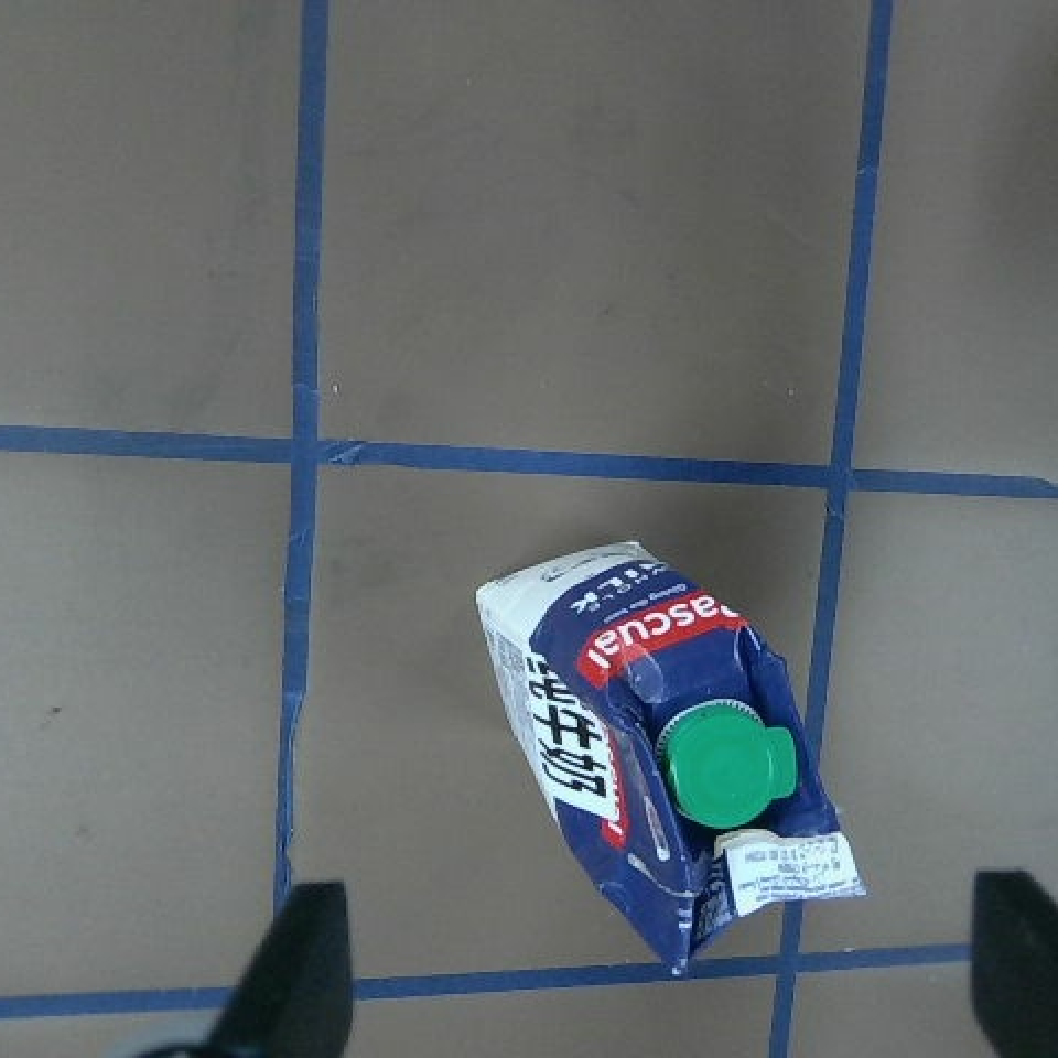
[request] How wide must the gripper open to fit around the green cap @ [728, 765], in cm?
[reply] approx. 4 cm
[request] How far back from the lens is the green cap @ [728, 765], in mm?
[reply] approx. 271 mm
